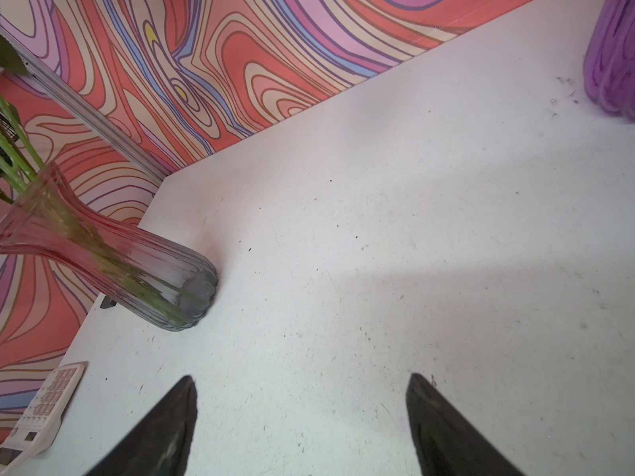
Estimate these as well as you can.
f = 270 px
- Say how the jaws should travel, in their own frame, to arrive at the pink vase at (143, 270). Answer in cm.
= 17.0 to the left, 8.0 down, 19.5 forward
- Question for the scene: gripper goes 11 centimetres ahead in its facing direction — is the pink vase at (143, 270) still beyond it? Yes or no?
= Yes
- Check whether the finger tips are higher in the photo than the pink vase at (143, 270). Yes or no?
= No
